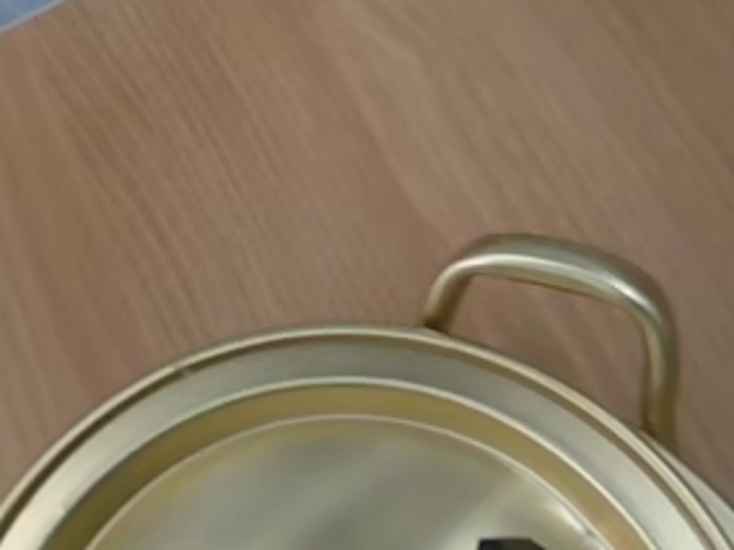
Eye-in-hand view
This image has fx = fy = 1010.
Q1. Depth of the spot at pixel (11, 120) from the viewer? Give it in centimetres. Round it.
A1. It's roughly 35 cm from the lens.

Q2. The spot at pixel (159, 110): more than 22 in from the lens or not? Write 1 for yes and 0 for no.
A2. 0

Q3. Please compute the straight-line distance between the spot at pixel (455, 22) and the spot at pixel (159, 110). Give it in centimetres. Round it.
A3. It's about 10 cm.

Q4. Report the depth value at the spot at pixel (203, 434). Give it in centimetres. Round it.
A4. 22 cm.

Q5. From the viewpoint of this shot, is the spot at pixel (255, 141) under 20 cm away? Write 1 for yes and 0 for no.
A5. 0

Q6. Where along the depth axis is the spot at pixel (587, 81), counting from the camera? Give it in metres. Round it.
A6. The spot at pixel (587, 81) sits about 0.32 m away.

